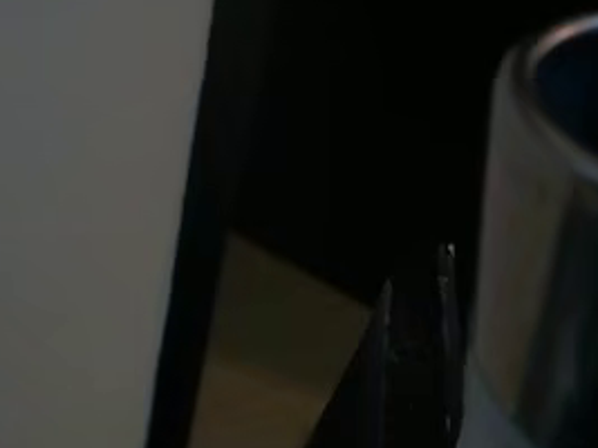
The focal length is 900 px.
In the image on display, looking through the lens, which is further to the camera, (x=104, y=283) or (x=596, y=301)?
(x=104, y=283)

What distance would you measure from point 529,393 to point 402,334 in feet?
0.085

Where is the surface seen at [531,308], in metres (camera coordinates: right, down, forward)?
(0.016, 0.006, 0.060)

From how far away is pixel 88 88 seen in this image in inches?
17.87

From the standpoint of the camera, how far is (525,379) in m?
0.061

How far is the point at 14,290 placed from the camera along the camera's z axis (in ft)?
1.612

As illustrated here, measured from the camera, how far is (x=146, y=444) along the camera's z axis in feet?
1.971

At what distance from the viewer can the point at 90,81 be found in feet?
1.486

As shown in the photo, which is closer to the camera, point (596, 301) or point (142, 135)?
point (596, 301)

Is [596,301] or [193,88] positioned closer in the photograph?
[596,301]

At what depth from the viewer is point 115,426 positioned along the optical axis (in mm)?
581

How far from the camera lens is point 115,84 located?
46.0 centimetres

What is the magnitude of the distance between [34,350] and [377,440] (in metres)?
0.469

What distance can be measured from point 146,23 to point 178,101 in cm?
4.9

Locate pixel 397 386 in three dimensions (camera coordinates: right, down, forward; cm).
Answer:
(0.9, 1.4, 7.9)

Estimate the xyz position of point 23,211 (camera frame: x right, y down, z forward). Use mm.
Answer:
(-135, -7, 470)

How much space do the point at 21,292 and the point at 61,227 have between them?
4.1 centimetres

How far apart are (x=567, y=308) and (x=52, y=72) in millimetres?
412

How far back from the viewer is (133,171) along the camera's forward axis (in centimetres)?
49.2

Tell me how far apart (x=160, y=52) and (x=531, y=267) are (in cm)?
42.3

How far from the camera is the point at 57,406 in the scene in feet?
1.792
